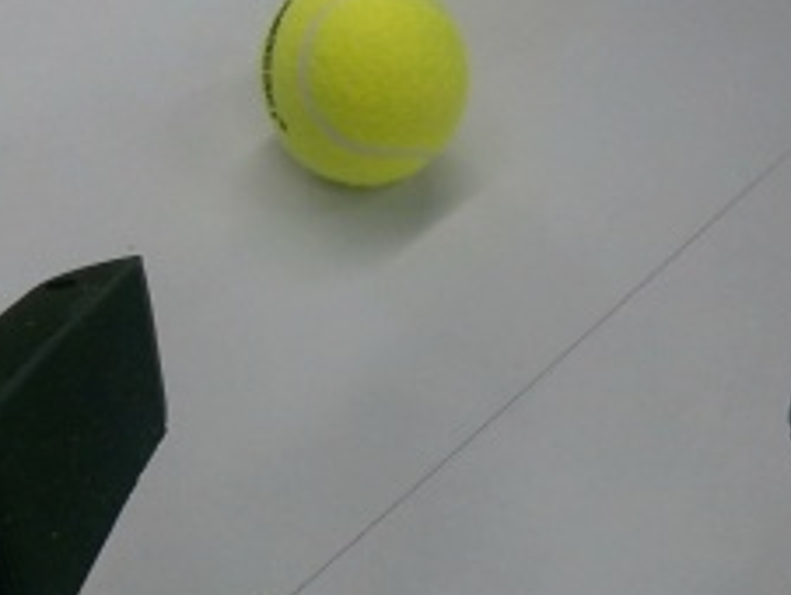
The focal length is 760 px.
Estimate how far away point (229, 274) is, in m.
0.237
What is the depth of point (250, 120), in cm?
27.4
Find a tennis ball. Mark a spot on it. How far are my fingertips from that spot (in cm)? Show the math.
Where the fingertips would meet: at (464, 331), depth ≈ 10.8 cm
Tennis ball: at (365, 57), depth ≈ 21.5 cm
Forward = object depth - fingertip depth = 21.5 - 10.8 = 10.7 cm
Right of the fingertips ≈ -2.3 cm
Down from the fingertips ≈ -8.2 cm
Distance = √(forward² + right² + down²) = √(10.7² + (-2.3)² + (-8.2)²) = 13.7 cm
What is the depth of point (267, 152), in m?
0.267
